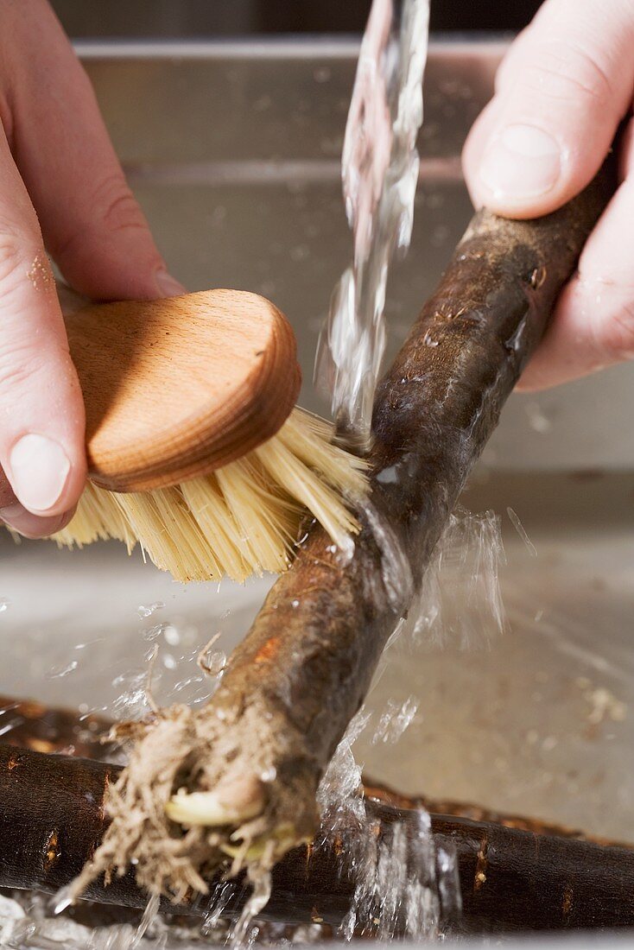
[INFO] depth of the spot at <95, 383>: 29.2 centimetres
[INFO] the wooden brush handle located at <180, 383> camera distance: 27.6 centimetres
[INFO] the scrubbing brush located at <204, 435> depth value: 26.7 centimetres
[INFO] measured depth of the spot at <240, 348>: 27.5 centimetres
[INFO] spatial distance the scrubbing brush located at <204, 435> to the wooden brush handle located at <180, 383>: 1.5 centimetres
